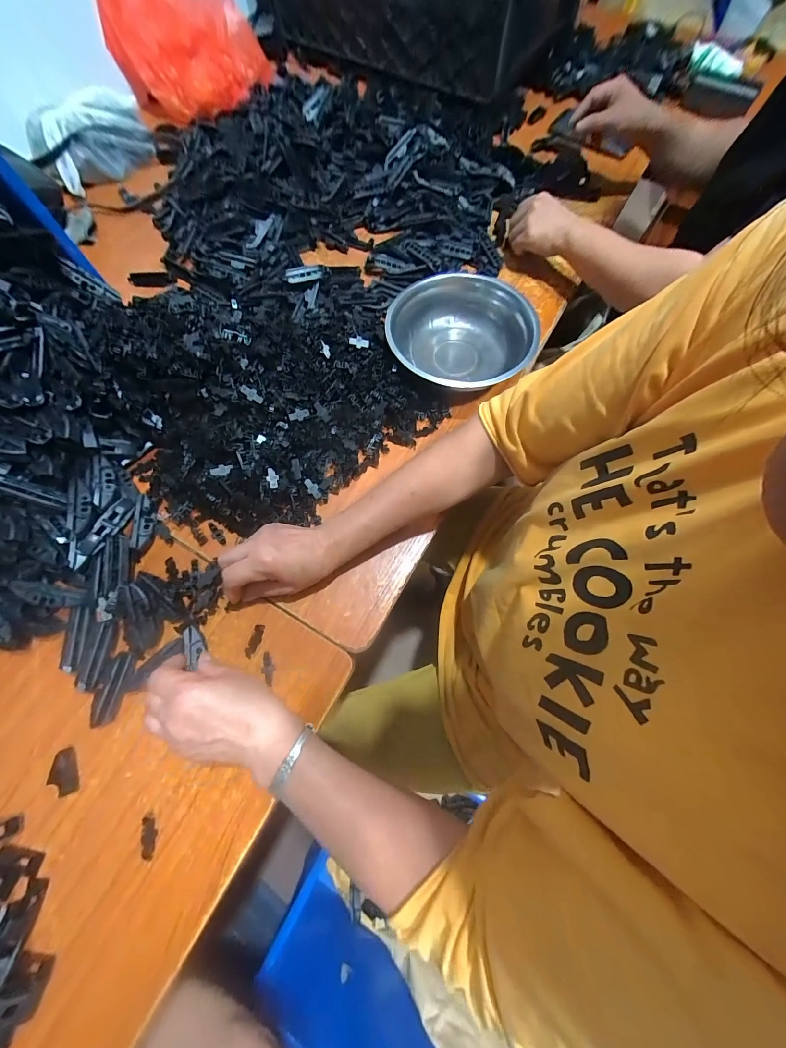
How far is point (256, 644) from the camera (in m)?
0.38
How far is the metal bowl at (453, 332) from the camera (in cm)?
48.7
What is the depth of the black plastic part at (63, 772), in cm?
34.0
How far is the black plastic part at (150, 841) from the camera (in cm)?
32.3
